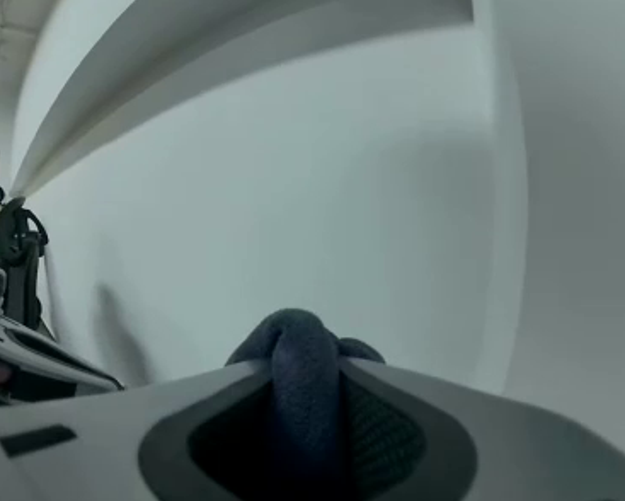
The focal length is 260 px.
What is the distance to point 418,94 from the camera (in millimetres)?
275

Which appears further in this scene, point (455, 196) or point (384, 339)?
point (384, 339)

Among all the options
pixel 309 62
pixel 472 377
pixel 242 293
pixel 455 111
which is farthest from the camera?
pixel 242 293

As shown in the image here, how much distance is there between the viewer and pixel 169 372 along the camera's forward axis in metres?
0.633

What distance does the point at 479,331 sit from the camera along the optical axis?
28.4 centimetres

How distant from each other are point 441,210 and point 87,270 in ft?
3.963

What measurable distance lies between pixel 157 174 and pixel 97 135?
477 millimetres

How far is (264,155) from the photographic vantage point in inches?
15.35

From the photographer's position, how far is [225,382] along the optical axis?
0.261 ft

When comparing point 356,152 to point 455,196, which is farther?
point 356,152

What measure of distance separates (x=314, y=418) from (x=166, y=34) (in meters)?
0.688

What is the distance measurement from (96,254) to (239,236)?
2.447 ft

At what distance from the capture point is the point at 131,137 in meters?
0.578

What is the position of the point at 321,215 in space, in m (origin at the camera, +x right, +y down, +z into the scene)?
(0.012, -0.049, 0.361)

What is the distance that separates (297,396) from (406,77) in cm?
35.6

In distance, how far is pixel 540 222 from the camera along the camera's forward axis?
0.161 meters

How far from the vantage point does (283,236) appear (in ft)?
1.292

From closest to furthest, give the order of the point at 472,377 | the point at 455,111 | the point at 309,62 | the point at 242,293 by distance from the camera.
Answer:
the point at 455,111, the point at 472,377, the point at 309,62, the point at 242,293

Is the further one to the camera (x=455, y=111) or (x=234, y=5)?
(x=234, y=5)

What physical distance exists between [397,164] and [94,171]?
0.990m

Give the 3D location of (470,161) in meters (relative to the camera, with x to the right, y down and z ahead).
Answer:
(0.186, -0.102, 0.262)

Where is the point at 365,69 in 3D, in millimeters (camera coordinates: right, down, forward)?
(72, -246, 298)

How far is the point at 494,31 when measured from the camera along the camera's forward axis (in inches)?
6.61
